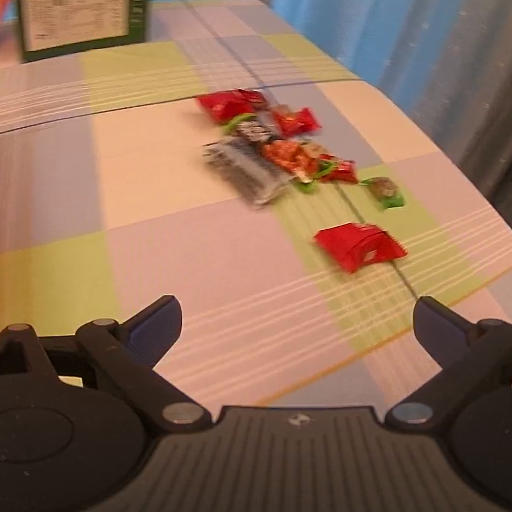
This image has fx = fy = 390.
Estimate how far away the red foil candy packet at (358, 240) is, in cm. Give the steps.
Real size ≈ 3.6 cm
Opposite edges: (353, 223), (366, 264)
Apparent size = √((366 − 353)² + (264 − 223)²) = 43 px
Distance from the camera = focal length × real size ÷ apparent size = 390 × 3.6 ÷ 43 = 32.7 cm
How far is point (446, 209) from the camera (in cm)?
39.5
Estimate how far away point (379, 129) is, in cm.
47.9
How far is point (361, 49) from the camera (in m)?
0.978
